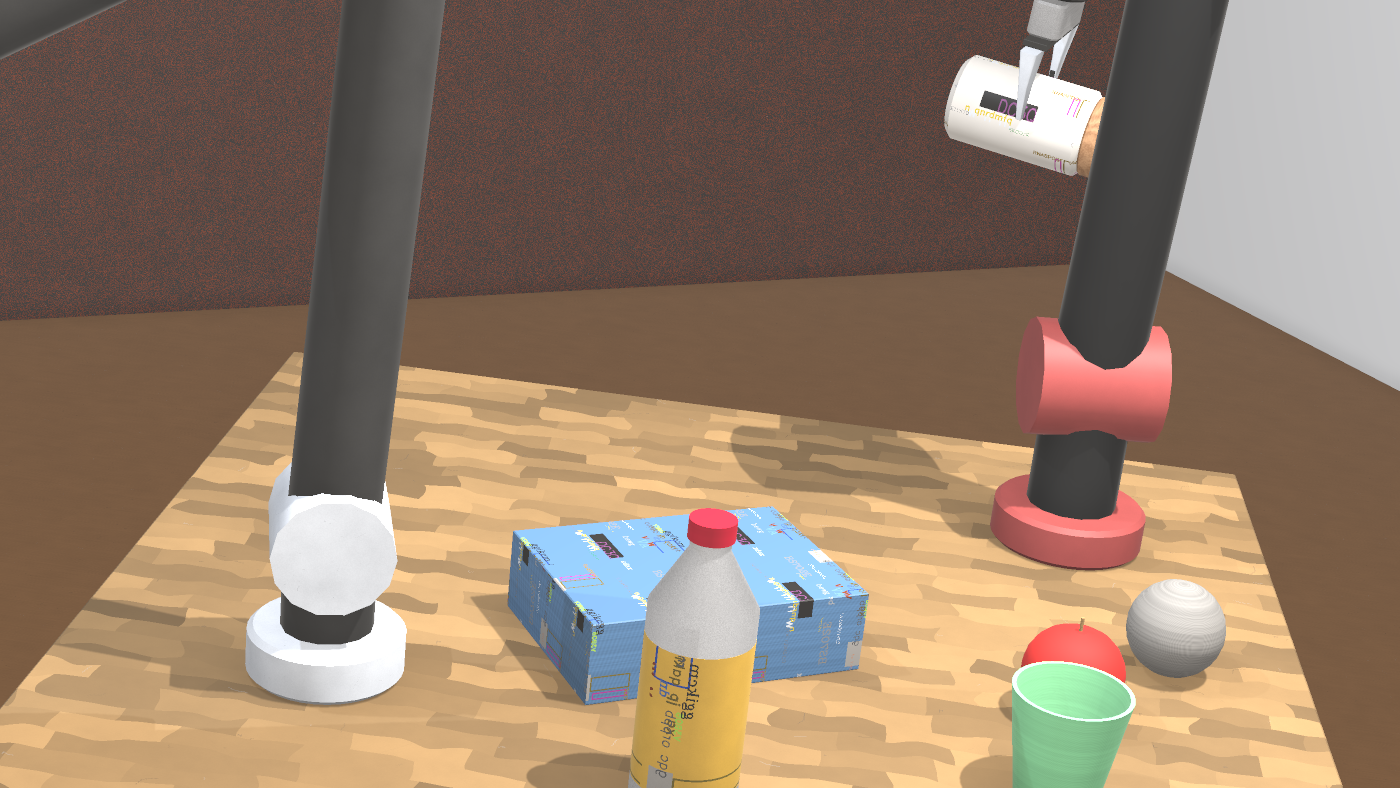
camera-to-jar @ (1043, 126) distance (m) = 2.04
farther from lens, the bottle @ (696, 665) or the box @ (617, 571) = box
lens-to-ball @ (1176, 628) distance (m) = 1.59
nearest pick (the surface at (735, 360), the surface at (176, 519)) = surface at (176, 519)
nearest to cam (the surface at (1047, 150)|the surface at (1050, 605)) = surface at (1050, 605)
